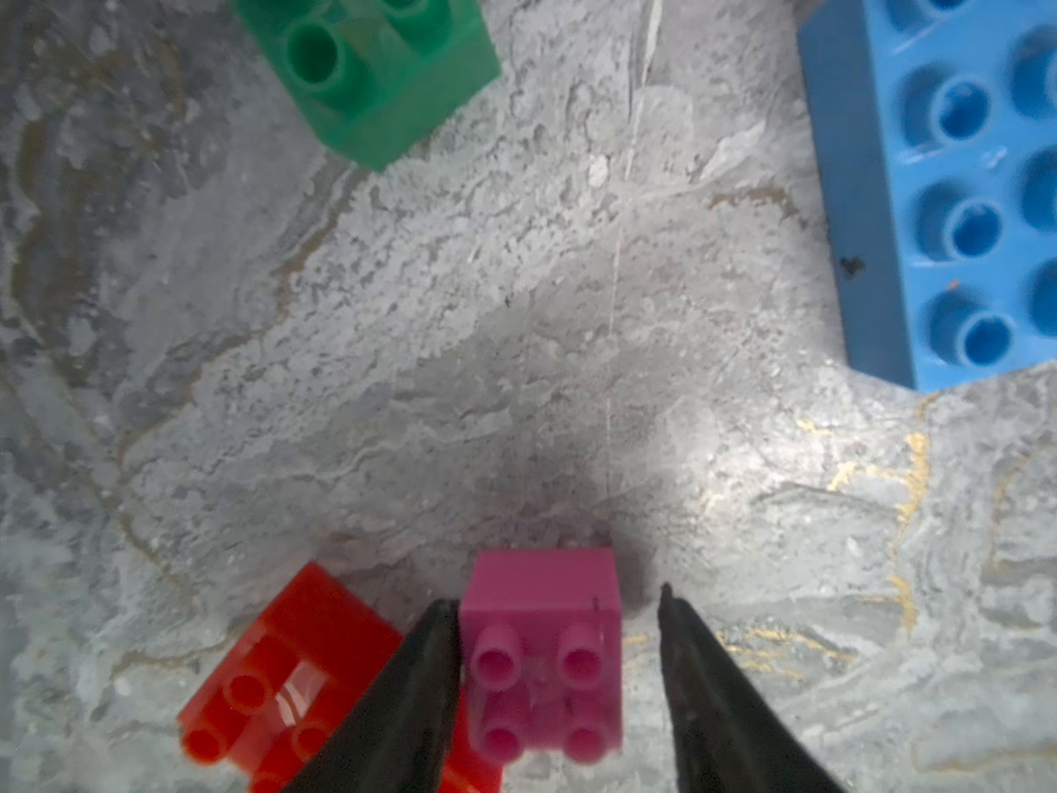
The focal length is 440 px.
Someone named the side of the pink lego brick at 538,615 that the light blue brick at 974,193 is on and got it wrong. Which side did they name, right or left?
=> Left.
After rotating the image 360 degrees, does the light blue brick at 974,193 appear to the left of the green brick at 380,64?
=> No.
